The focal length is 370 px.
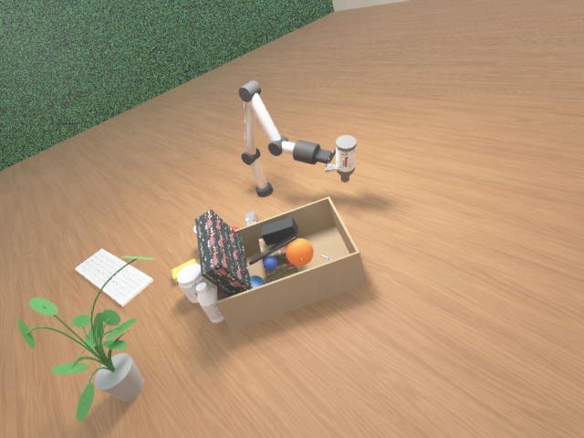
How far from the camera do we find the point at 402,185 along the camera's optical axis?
134.3 centimetres

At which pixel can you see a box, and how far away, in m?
(222, 255), 0.974 m

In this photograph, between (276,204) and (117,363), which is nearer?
(117,363)

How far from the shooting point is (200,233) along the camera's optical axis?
40.92 inches

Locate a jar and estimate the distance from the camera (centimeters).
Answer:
(191, 281), 111.1 centimeters

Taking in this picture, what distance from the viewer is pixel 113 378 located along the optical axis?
35.68 inches

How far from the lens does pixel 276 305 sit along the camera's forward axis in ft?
3.302

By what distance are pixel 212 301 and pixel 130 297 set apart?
1.343 ft

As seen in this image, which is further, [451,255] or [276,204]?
[276,204]

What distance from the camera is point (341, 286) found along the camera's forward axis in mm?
1012

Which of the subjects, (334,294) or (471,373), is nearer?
(471,373)

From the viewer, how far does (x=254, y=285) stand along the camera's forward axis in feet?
3.479

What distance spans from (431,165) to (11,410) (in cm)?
154.7

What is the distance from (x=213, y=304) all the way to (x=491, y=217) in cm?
84.4

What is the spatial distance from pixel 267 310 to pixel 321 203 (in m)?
0.395

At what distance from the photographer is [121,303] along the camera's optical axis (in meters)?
1.252

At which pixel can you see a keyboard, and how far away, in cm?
[119, 283], 134.3 cm

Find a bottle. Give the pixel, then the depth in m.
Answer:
(346, 156), 1.173 m

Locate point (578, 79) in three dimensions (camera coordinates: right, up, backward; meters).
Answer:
(1.225, 0.596, -1.582)

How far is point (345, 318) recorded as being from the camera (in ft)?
3.131

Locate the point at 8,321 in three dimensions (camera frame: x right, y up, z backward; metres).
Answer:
(-1.063, -0.385, -1.386)
